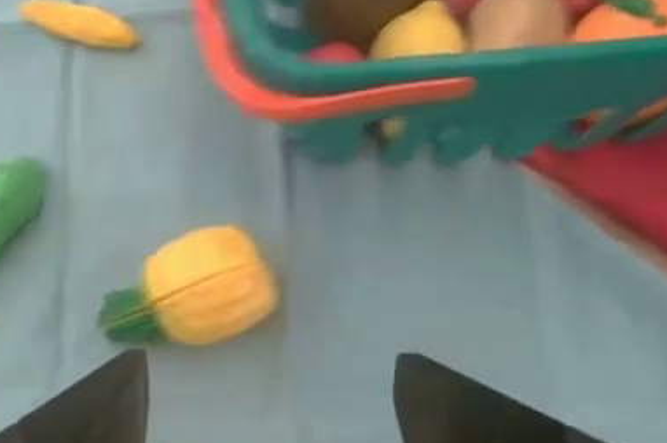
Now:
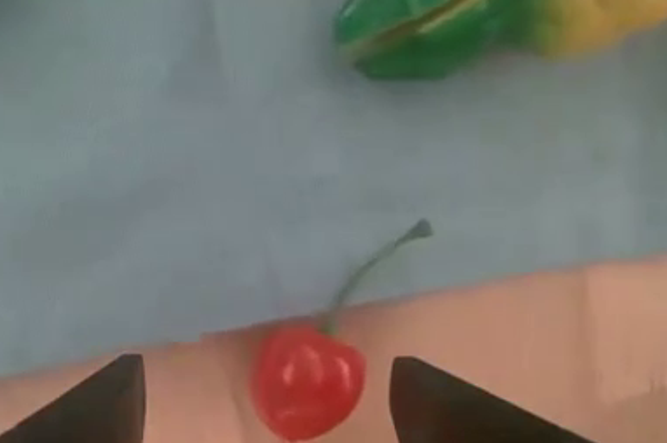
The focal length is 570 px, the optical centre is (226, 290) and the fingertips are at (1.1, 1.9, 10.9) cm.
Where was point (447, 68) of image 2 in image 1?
[140, 341]
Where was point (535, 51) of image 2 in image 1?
[176, 341]
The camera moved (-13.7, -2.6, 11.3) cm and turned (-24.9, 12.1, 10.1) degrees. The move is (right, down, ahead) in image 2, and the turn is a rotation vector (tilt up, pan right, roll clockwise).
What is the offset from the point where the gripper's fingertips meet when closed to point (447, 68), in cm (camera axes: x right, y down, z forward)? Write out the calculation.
Match in image 1: (140, 341)
Lens distortion: small
With the camera's turn undone = (140, 341) rotated by (24.9, -12.1, -10.1) degrees = (-11, 109)
Disparity in x = -11 − 447 = -458 px
Pixels from centre = -11 − 226 = -237 px
Depth = (focal length × move right − pixels from centre × move ahead) / disparity = (570 × (-13.7) − (-237) × 11.3) / (-458) = (-7809 − (-2678.1)) / (-458) = -5130.9 / (-458) = 11.2 cm
Right of the camera = (x − centre x) × depth / focal length = (447 − 226) × 11.2 / 570 = 4.3 cm
Down from the camera = (y − centre y) × depth / focal length = (68 − 290) × 11.2 / 570 = -4.4 cm
Offset = (right, down, depth) − fingertips = (4.3, -4.4, 11.2) − (1.1, 1.9, 10.9) = (3.2, -6.3, 0.3) cm
Between the fingers? no
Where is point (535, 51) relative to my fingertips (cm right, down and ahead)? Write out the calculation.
Match in image 1: (176, 341)
Lens distortion: small
With the camera's turn undone = (176, 341) rotated by (24.9, -12.1, -10.1) degrees = (30, 103)
Disparity in x = 30 − 535 = -505 px
Pixels from centre = 30 − 226 = -196 px
Depth = (focal length × move right − pixels from centre × move ahead) / disparity = (570 × (-13.7) − (-196) × 11.3) / (-505) = (-7809 − (-2214.8)) / (-505) = -5594.2 / (-505) = 11.1 cm
Right of the camera = (x − centre x) × depth / focal length = (535 − 226) × 11.1 / 570 = 6.0 cm
Down from the camera = (y − centre y) × depth / focal length = (51 − 290) × 11.1 / 570 = -4.7 cm
Offset = (right, down, depth) − fingertips = (6.0, -4.7, 11.1) − (1.1, 1.9, 10.9) = (4.9, -6.6, 0.2) cm
Between the fingers? no
